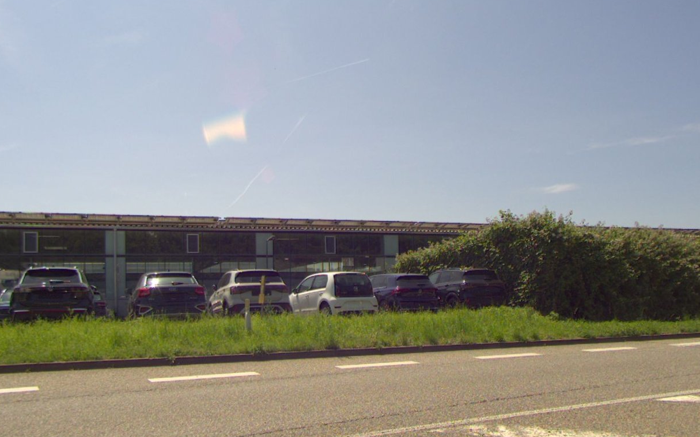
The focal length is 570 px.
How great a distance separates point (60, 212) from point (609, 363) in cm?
2598

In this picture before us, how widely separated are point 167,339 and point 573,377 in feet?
20.4

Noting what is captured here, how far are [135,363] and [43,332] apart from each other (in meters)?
2.26

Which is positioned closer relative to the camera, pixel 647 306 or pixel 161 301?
pixel 161 301

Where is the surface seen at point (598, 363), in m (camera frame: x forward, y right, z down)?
(9.43, 3.98, 2.26)

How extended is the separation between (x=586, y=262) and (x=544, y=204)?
2.15 m

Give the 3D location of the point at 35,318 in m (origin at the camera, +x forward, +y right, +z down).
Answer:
(10.20, -6.00, 1.80)

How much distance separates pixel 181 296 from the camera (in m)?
11.0

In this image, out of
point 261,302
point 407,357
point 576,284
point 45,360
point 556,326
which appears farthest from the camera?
point 576,284

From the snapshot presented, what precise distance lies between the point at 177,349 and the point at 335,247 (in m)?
22.8

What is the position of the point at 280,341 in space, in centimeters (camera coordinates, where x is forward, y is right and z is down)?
(1007, -125, 214)

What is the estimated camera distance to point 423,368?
819 cm

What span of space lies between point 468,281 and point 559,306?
3.22m

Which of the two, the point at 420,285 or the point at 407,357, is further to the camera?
the point at 420,285

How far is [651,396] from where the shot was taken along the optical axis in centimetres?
695

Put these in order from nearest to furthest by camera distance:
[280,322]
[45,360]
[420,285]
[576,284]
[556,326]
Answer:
[45,360] → [280,322] → [556,326] → [420,285] → [576,284]

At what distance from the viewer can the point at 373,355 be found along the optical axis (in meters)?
9.53

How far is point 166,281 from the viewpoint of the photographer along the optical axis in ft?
43.3

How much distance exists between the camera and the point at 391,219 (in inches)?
1389

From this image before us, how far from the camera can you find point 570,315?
15.6m

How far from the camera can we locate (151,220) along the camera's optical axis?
90.4 ft

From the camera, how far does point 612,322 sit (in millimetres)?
14492
